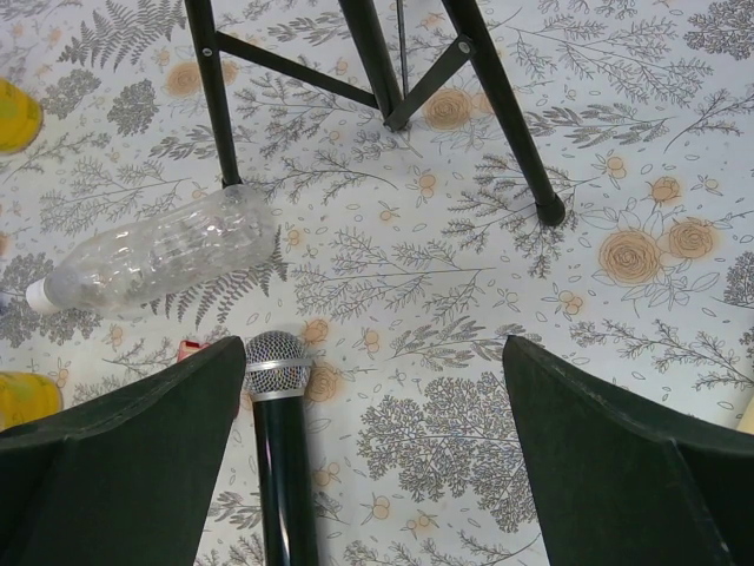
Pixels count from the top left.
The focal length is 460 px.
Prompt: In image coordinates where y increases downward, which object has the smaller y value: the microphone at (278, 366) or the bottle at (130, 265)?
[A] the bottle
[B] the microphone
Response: A

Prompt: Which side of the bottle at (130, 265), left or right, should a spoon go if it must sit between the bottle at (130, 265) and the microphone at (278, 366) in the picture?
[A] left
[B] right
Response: B

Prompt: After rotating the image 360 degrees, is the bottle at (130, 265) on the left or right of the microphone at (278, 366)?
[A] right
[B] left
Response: B

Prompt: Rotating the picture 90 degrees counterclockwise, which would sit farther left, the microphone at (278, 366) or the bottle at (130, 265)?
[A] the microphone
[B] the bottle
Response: B

